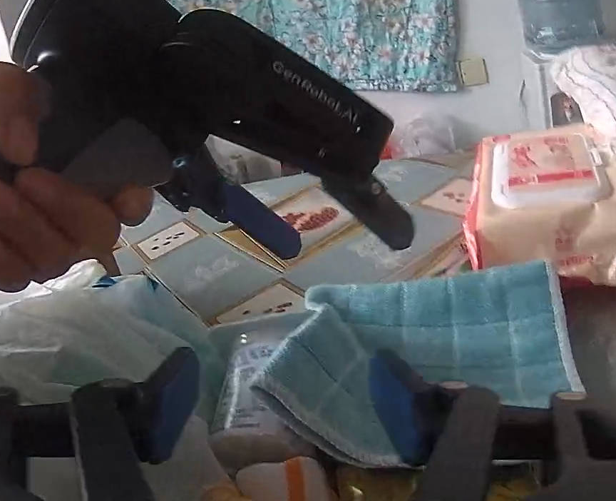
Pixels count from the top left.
The surface at [546, 221] and the surface at [93, 457]: which of them is farther from the lens? -> surface at [546, 221]
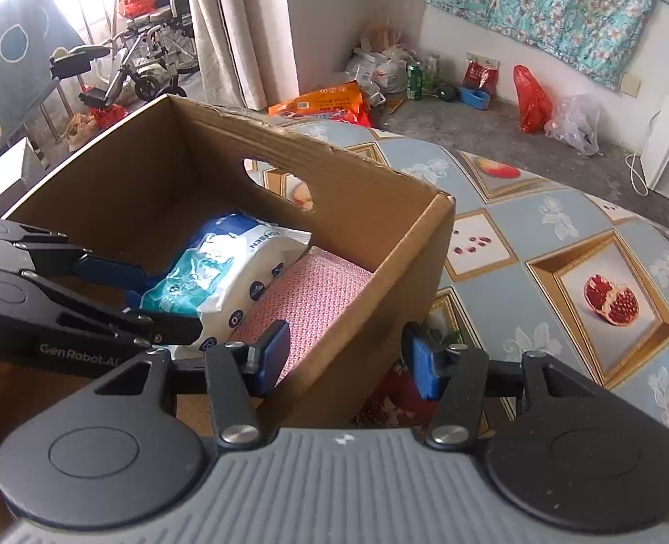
The surface at [578, 161] and the surface at [155, 5]: which of them is farther from the lens? -> surface at [155, 5]
